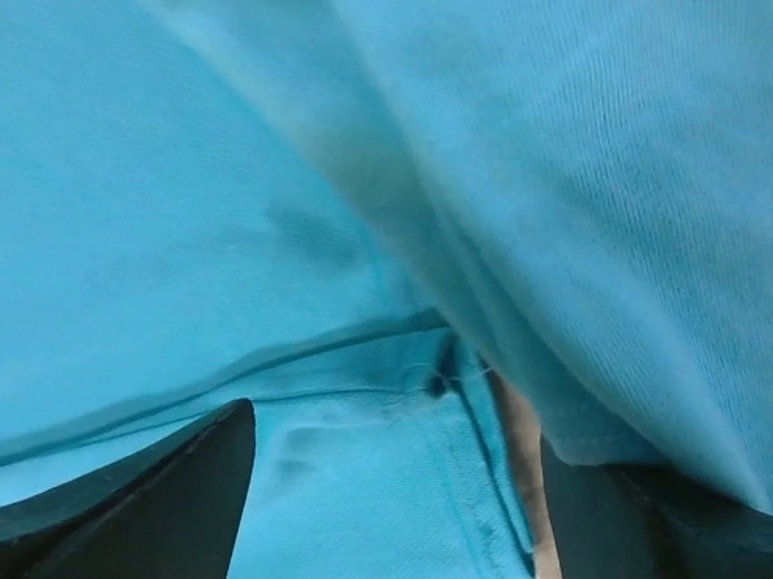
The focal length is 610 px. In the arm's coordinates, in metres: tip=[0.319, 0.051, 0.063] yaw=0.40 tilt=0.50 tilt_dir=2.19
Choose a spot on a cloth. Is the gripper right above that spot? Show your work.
Cloth: at (633, 171)
Going straight down, the gripper lands at: (418, 343)
Gap right in the image ≈ 0.039 m
Gap up in the image ≈ 0.065 m
Image right, in the arm's axes = (cos(yaw), sin(yaw)) = (cos(0.40), sin(0.40)) = (0.921, 0.389)
Image up, in the arm's axes = (-sin(yaw), cos(yaw)) = (-0.389, 0.921)
Move = gap right × image right + gap up × image up = 0.039 × (0.921, 0.389) + 0.065 × (-0.389, 0.921) = (0.011, 0.075) m
Goal = tip + move = (0.319, 0.051) + (0.011, 0.075) = (0.330, 0.126) m
Length of the move = √(0.011² + 0.075²) = 0.076 m
Lined up (within 0.02 m)? 0.076 ≥ 0.02, so no
